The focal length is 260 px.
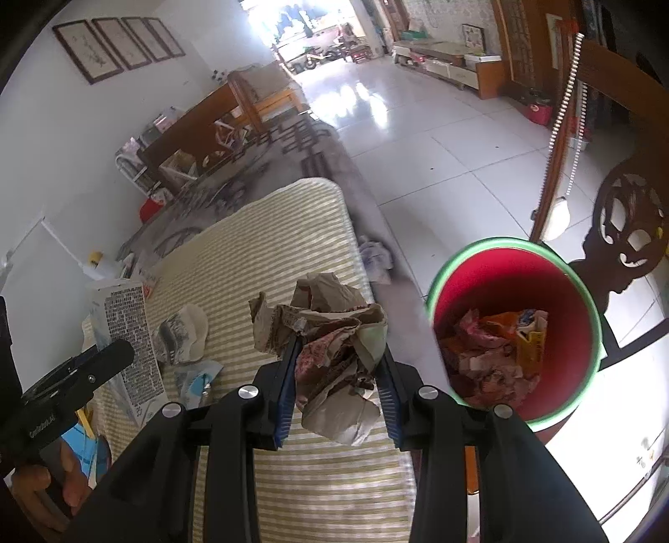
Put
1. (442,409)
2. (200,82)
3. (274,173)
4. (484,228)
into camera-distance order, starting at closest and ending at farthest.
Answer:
(442,409) → (274,173) → (484,228) → (200,82)

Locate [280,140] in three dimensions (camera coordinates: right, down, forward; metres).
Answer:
(-0.128, -0.331, 0.529)

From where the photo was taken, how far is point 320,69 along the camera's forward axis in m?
3.88

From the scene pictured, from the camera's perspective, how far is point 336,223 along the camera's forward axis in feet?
1.01

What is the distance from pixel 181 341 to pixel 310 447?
217mm

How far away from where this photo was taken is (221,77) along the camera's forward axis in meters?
2.36

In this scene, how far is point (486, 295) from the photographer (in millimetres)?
369

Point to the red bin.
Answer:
[577,326]

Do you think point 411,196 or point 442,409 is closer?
point 442,409

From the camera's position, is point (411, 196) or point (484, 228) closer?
point (484, 228)

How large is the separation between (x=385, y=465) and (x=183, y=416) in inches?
6.49

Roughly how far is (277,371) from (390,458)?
14.1 centimetres

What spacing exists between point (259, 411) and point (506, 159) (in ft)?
5.64

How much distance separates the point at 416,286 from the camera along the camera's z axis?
266mm

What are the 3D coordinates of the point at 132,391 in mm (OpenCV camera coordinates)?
(-144, 78, 127)

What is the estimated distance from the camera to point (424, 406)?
71mm

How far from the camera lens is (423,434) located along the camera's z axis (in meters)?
0.06

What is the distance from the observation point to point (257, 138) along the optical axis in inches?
23.60
